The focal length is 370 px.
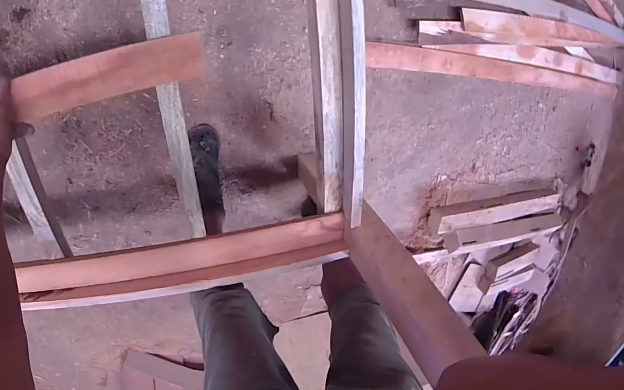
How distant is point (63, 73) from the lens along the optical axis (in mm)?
420

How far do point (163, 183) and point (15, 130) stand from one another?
54.5cm

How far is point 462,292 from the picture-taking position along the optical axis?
5.217ft

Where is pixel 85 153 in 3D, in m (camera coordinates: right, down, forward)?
(-0.598, -0.104, 0.837)

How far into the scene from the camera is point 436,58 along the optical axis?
3.322 feet

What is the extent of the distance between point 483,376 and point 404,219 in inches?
43.37

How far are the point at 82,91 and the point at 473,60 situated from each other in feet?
3.61

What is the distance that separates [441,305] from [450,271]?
1.09m

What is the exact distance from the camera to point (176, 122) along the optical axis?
0.56m

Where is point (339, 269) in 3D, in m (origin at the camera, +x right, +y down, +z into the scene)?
(0.069, 0.181, 0.878)

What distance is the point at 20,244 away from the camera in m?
0.84

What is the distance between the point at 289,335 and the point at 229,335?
758 millimetres

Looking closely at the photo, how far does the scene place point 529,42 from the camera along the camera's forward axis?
3.577 ft

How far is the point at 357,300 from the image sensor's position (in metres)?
0.77

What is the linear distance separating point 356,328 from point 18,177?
0.70 metres

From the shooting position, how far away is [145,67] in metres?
0.47

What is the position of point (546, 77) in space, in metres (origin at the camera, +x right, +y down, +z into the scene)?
(0.998, -0.447, 1.241)

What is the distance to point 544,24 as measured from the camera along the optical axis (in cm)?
104.3
